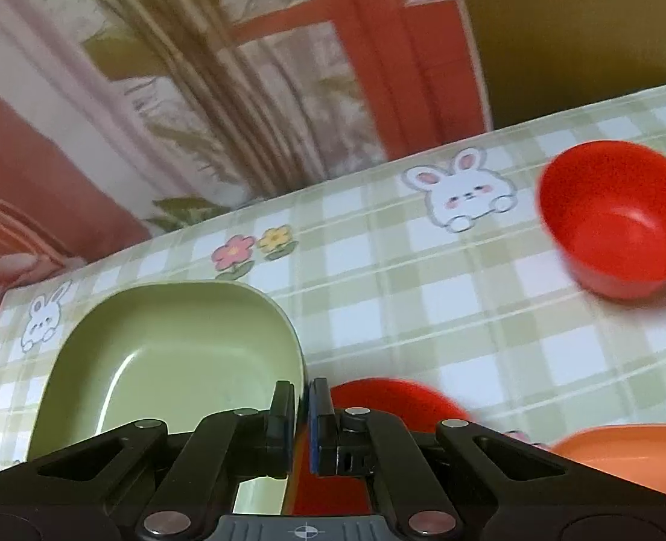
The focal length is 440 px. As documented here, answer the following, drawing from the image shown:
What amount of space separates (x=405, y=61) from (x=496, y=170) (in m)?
0.119

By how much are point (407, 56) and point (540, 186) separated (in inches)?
6.67

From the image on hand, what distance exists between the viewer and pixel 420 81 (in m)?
0.369

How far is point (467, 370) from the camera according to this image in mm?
260

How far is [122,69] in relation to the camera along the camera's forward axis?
32.6cm

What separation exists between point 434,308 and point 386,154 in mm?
201

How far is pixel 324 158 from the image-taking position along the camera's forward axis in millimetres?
442

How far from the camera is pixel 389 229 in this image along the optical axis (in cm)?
35.0

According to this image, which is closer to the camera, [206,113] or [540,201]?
[540,201]

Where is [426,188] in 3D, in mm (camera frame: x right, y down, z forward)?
(77, -68, 365)

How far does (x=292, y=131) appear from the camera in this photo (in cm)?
41.4

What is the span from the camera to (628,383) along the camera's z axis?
21.6cm

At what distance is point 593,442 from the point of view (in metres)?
0.182

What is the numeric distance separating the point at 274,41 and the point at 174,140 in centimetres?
13.9

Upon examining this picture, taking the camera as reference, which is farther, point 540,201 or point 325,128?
point 325,128

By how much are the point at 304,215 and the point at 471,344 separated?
191 mm

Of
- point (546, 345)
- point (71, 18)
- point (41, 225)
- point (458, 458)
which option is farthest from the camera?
point (41, 225)

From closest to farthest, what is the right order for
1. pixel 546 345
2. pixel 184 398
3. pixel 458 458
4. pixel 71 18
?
1. pixel 458 458
2. pixel 184 398
3. pixel 546 345
4. pixel 71 18

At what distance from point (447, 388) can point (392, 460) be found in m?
0.195

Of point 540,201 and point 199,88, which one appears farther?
point 199,88

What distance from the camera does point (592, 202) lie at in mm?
279

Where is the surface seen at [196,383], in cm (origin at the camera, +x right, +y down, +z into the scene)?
(-5.8, 4.8, 18.2)

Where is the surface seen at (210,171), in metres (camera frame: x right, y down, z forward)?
(-0.124, -0.102, 0.445)
